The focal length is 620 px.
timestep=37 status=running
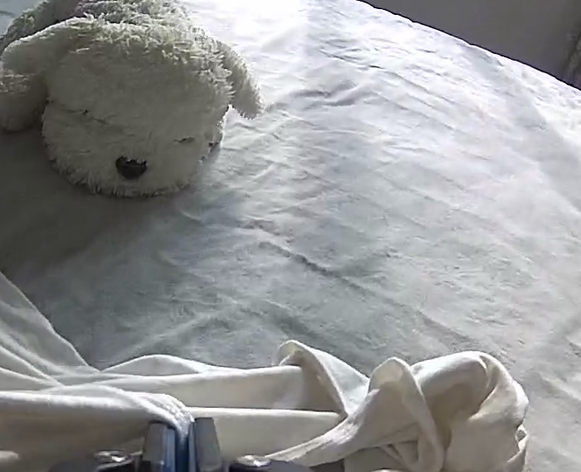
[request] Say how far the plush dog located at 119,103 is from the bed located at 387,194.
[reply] About 23.4 cm
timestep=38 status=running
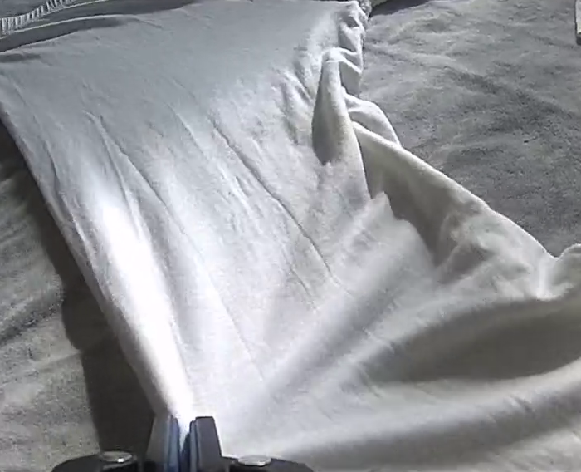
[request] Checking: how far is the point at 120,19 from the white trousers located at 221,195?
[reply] About 20.2 cm
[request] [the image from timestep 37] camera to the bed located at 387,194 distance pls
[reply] About 50.8 cm
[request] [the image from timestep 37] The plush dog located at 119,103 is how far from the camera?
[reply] About 37.4 cm
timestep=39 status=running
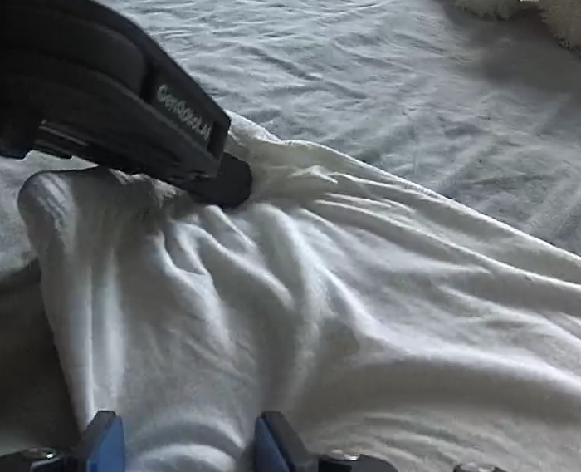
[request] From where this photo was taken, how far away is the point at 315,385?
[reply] About 16.2 cm
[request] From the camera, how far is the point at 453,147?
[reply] About 28.7 cm
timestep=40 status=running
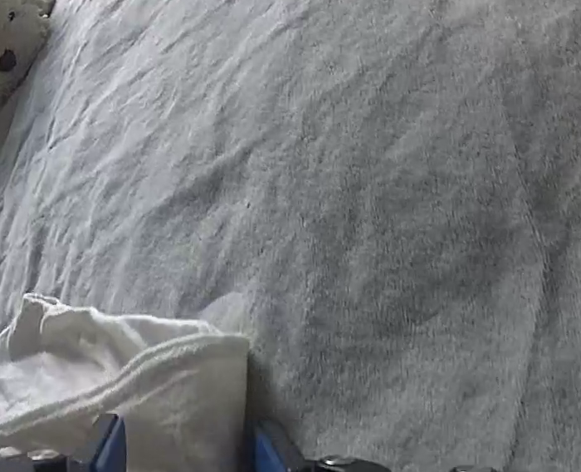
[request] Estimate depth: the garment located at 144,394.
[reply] About 14.5 cm
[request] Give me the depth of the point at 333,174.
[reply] About 18.1 cm
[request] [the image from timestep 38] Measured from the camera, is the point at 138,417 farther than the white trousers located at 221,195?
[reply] No
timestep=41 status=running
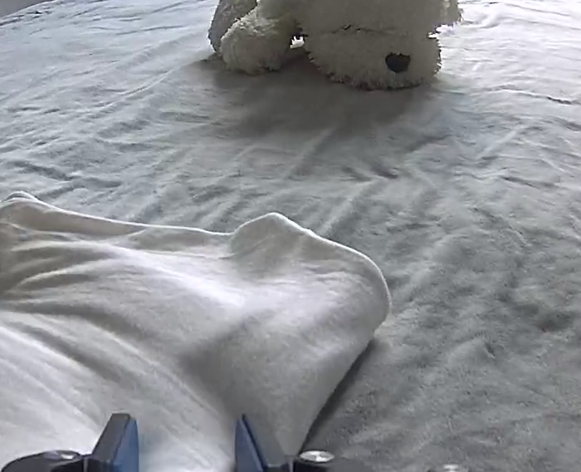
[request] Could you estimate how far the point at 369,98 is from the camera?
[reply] About 45.8 cm
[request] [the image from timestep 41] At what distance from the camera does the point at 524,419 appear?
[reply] About 16.9 cm
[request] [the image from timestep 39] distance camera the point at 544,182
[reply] About 26.5 cm
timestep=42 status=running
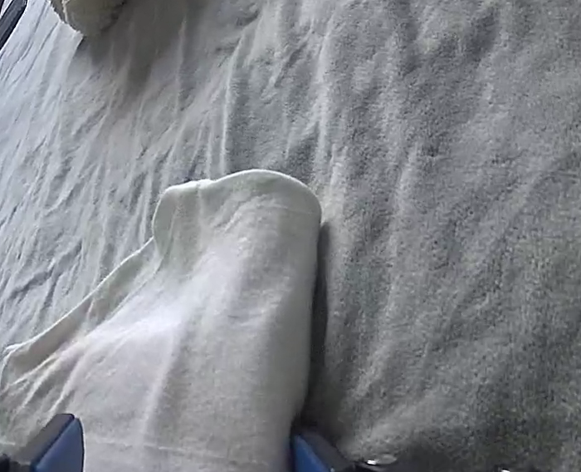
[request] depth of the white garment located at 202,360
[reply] About 15.7 cm
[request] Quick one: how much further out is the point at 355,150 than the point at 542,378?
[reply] About 7.3 cm
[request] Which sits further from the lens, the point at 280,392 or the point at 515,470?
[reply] The point at 280,392
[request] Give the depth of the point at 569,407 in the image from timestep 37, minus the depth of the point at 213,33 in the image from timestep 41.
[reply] -26.8 cm
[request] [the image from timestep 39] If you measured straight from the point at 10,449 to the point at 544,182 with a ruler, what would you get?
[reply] About 23.9 cm
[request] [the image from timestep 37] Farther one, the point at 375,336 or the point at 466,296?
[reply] The point at 466,296
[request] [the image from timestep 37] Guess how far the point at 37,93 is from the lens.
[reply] About 42.8 cm
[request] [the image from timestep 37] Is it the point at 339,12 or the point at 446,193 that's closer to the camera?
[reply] The point at 446,193
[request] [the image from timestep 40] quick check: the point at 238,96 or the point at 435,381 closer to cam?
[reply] The point at 435,381
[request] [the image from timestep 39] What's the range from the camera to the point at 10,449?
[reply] About 14.0 cm
